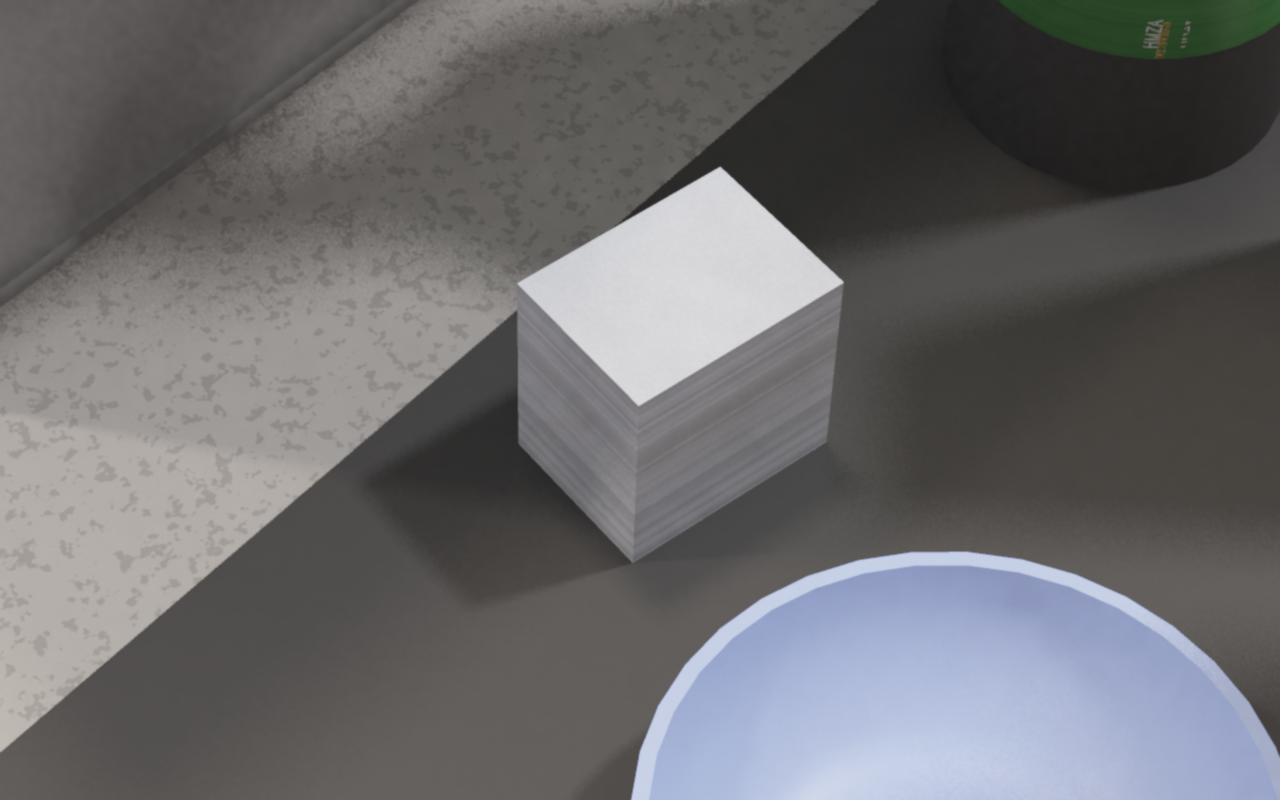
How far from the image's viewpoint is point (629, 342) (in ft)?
2.059

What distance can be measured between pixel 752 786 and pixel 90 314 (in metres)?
0.179

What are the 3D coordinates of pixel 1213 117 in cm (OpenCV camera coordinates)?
(12.1, -6.0, 70.9)

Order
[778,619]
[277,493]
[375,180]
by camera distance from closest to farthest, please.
[778,619] < [277,493] < [375,180]

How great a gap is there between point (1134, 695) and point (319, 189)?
0.211 meters

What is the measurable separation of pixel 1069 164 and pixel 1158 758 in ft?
0.512

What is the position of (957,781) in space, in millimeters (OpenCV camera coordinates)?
(59, 71, 622)

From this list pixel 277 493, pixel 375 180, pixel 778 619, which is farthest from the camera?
pixel 375 180

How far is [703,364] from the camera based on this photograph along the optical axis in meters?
0.625

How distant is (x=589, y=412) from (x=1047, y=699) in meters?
0.101

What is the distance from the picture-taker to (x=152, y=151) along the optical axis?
688mm

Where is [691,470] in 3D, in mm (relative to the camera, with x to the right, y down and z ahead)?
(10, 14, 648)

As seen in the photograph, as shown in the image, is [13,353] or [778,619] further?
[13,353]

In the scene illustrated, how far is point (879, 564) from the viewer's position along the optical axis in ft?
2.032

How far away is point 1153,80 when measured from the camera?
69.5 cm

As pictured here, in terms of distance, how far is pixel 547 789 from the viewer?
62.4 cm

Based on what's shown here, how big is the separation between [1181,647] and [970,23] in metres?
0.166

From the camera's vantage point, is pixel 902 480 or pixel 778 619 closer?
pixel 778 619

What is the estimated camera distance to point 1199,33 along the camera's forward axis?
68.6cm

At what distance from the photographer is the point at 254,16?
2.171 ft

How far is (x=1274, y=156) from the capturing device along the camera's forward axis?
0.729 m

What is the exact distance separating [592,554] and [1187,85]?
16.1 cm

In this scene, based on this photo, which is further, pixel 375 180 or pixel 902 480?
pixel 375 180
